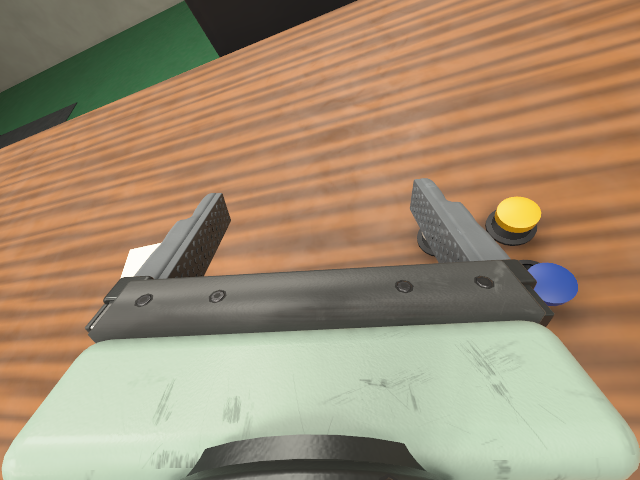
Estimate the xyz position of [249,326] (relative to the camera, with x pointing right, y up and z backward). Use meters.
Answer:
(-0.017, -0.021, -0.065)

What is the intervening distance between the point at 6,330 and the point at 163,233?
0.927ft

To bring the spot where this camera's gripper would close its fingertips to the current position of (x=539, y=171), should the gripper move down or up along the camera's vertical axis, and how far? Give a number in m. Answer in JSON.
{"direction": "up", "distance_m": 0.041}

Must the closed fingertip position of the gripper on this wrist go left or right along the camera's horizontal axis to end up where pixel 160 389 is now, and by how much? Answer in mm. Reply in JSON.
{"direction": "left", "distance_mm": 30}

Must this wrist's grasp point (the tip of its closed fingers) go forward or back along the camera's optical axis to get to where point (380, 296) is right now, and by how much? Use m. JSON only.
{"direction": "back", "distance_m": 0.093}

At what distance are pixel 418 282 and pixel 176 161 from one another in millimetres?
494

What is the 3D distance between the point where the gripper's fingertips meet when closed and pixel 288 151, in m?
0.243

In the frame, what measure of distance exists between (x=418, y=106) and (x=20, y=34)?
668.8 cm

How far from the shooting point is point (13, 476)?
1.80 inches

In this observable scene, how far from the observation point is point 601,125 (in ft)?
0.834

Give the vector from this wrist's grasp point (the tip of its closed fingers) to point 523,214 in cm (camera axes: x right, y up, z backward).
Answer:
(16.4, -0.3, -5.3)

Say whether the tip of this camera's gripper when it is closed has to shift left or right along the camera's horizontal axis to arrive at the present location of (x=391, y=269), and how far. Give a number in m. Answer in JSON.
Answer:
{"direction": "right", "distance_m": 0.022}

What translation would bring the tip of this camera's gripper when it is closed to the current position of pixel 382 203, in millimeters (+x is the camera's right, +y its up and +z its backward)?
(69, 16, -130)

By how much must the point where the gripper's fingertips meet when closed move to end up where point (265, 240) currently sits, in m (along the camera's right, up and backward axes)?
(-0.064, -0.024, -0.159)

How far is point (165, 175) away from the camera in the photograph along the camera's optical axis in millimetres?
450

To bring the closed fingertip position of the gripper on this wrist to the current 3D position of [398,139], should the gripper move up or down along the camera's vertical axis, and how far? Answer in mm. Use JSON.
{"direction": "up", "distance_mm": 98}

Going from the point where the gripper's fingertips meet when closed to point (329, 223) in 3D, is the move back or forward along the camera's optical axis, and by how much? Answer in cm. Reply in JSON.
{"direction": "forward", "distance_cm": 14.0}

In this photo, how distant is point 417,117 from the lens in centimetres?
33.1

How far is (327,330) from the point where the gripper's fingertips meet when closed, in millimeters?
109

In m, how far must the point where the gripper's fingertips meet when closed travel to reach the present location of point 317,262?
0.132
